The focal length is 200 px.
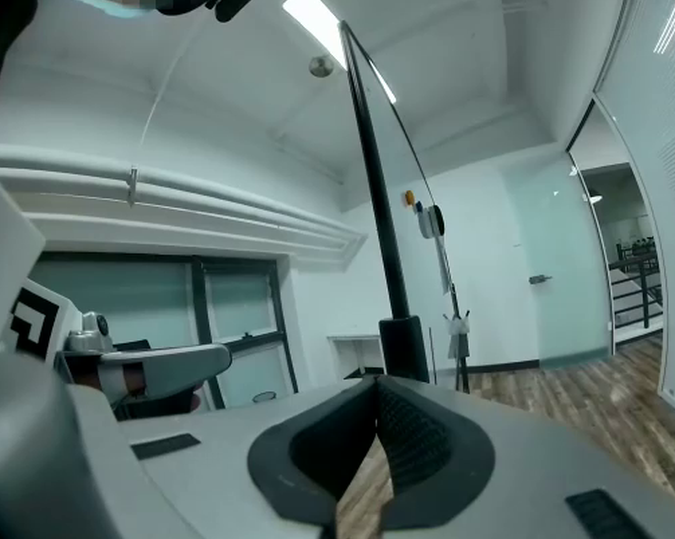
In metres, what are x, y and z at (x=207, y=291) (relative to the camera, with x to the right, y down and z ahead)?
(-1.328, 0.213, 1.945)

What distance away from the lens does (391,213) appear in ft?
0.689

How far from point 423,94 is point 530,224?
2.062m

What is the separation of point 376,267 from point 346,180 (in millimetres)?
1604

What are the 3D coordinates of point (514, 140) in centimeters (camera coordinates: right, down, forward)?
(205.3, -162.9, 163.3)

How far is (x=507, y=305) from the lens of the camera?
1686 mm

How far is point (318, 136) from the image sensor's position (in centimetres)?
251.5

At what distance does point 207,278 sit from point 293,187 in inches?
58.80

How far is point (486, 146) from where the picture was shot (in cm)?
187.0

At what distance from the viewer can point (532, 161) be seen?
1474 mm

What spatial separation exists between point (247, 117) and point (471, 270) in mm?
3198

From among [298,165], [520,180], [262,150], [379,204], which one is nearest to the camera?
[379,204]

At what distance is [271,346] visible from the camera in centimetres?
231.2

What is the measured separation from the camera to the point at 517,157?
5.215ft

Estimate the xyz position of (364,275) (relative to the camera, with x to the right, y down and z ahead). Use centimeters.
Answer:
(39.2, 8.9, 296.4)

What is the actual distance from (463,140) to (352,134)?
151.5 centimetres

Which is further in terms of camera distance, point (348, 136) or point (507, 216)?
point (348, 136)

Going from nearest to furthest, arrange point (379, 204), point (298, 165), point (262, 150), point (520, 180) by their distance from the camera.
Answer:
point (379, 204)
point (520, 180)
point (262, 150)
point (298, 165)

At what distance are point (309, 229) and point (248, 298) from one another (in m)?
1.047

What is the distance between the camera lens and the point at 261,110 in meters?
2.030

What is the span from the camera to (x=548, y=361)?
1331mm

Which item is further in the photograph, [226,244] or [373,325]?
[373,325]

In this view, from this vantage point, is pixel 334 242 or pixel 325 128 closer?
pixel 325 128
